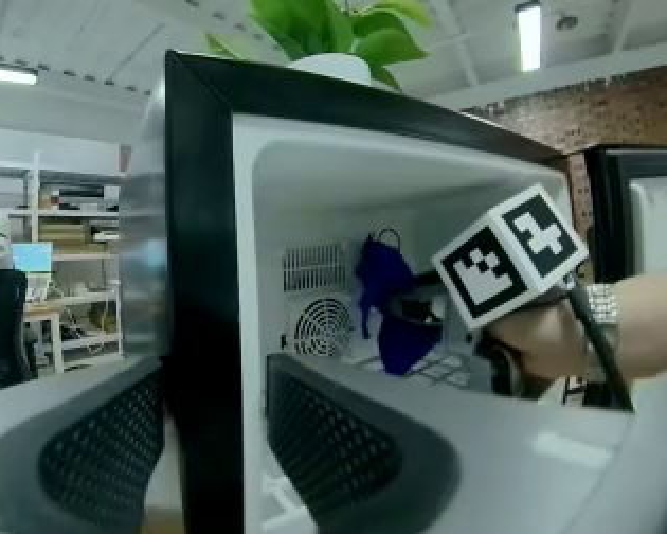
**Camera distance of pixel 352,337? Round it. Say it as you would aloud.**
forty-one centimetres

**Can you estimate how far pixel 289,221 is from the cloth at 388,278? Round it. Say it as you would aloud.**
thirteen centimetres

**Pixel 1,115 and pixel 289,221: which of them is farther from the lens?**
pixel 1,115

